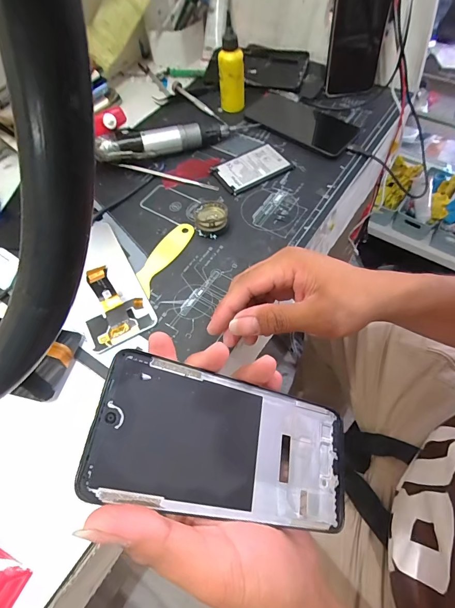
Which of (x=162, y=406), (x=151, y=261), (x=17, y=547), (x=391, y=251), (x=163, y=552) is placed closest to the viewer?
(x=163, y=552)

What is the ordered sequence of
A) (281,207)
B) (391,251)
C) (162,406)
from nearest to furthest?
(162,406)
(281,207)
(391,251)

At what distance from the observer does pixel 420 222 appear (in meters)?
0.937

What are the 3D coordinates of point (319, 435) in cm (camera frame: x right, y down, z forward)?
(6.3, 8.9, 23.0)

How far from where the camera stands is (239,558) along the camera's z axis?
0.523ft

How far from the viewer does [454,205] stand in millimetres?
918

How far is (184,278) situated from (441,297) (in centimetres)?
24.7

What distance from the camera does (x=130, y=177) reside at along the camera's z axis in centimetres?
46.6

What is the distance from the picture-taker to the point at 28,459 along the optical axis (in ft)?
0.976

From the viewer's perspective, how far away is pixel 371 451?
1.820 ft

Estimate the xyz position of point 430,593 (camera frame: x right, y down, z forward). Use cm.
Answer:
(15.7, 22.3, 26.3)

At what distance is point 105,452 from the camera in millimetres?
166

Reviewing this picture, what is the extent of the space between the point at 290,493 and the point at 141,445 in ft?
0.317

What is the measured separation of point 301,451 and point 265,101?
53.5cm

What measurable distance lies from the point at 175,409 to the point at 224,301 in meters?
0.107

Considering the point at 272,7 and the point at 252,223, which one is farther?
the point at 272,7

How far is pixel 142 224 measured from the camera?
42.3 centimetres

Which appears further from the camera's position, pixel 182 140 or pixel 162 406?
pixel 182 140

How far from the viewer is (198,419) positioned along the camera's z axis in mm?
194

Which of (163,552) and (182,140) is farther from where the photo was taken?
(182,140)

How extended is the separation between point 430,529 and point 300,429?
18.0 cm

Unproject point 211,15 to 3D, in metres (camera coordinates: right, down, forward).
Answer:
(-0.025, -0.454, 0.536)

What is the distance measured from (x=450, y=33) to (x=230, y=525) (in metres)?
1.401
